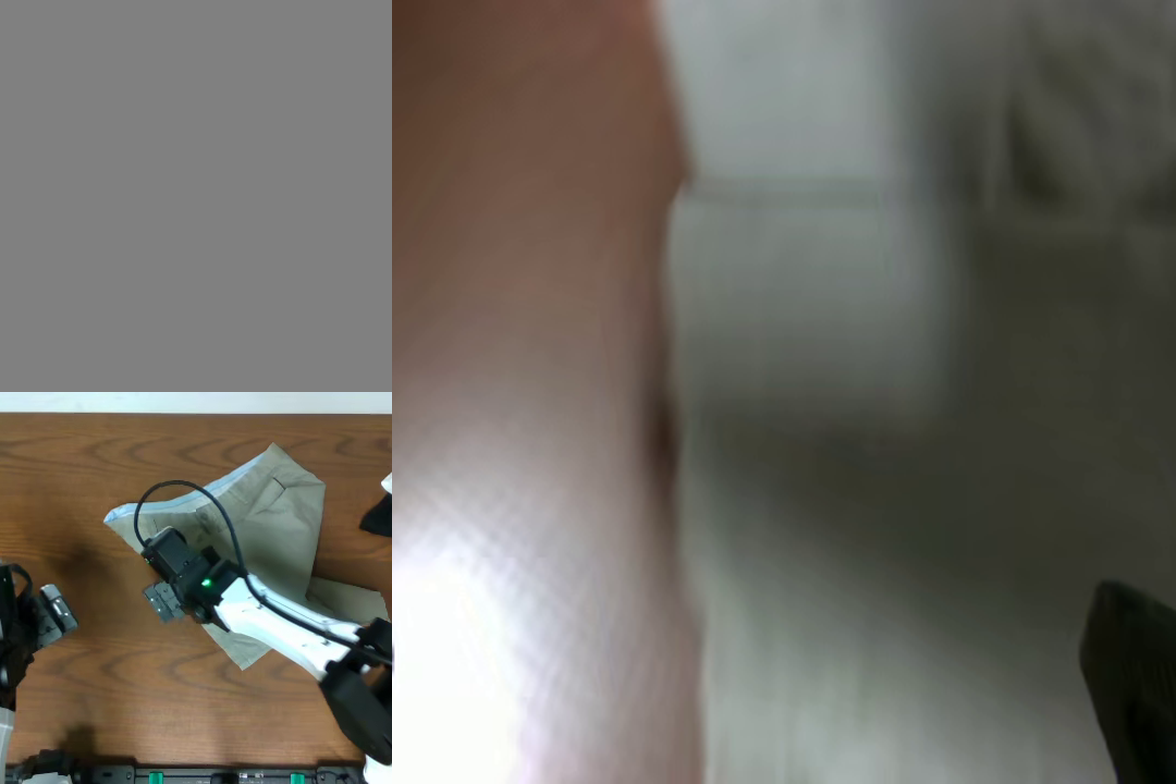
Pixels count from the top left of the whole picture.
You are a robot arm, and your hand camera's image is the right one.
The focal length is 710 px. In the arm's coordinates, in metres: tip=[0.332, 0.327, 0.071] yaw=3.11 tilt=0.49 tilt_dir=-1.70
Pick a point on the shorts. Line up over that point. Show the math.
Shorts: pixel (1020, 371)
Going straight down, the gripper lands at: (713, 548)
Gap right in the image ~ 0.077 m
Gap up in the image ~ 0.044 m
Image right, in the arm's axes = (cos(yaw), sin(yaw)) = (cos(3.11), sin(3.11)) = (-1.000, 0.032)
Image up, in the arm's axes = (-sin(yaw), cos(yaw)) = (-0.032, -1.000)
Move = gap right * image right + gap up * image up = 0.077 * (-1.000, 0.032) + 0.044 * (-0.032, -1.000) = (-0.078, -0.042) m
Target = tip + move = (0.332, 0.327) + (-0.078, -0.042) = (0.254, 0.285) m
Length of the move = sqrt((-0.078)**2 + (-0.042)**2) = 0.089 m
Lined up to begin with (within 0.02 m)? 0.089 >= 0.02, so no
